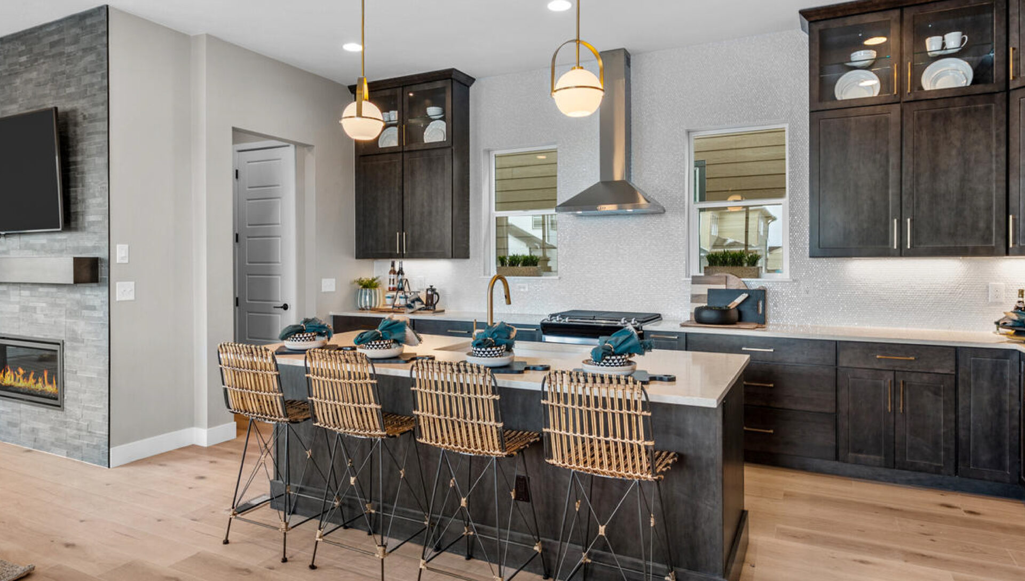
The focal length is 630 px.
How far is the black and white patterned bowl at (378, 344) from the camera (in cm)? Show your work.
Edge pixels: (358, 346), (400, 344)
Actual size ~ 19.9 cm
Size in the image = sqrt((400 - 358)**2 + (346 - 344)**2) = 42 px
Distance from the camera = focal length * actual size / size in the image = 630 * 19.9 / 42 = 298.5 cm
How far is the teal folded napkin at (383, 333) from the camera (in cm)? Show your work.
Edge pixels: (353, 339), (420, 339)
Actual size ~ 32.3 cm
Size in the image = 420 - 353 = 67 px
Distance from the camera = focal length * actual size / size in the image = 630 * 32.3 / 67 = 303.7 cm
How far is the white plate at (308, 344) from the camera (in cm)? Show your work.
Edge pixels: (284, 346), (328, 341)
Actual size ~ 22.4 cm
Size in the image = sqrt((328 - 284)**2 + (346 - 341)**2) = 44 px
Distance from the camera = focal length * actual size / size in the image = 630 * 22.4 / 44 = 320.7 cm
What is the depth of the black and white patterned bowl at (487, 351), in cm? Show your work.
Edge pixels: (468, 353), (506, 351)
Actual size ~ 16.6 cm
Size in the image = sqrt((506 - 468)**2 + (353 - 351)**2) = 38 px
Distance from the camera = focal length * actual size / size in the image = 630 * 16.6 / 38 = 275.2 cm
